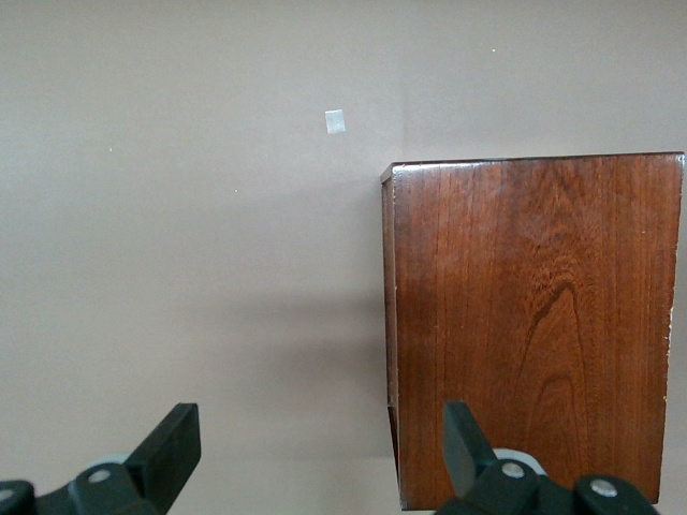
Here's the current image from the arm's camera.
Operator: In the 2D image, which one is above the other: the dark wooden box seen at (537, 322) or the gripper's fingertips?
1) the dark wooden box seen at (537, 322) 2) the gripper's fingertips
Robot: 1
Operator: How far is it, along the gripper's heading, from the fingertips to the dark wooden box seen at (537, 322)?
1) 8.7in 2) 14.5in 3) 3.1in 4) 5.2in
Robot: 1
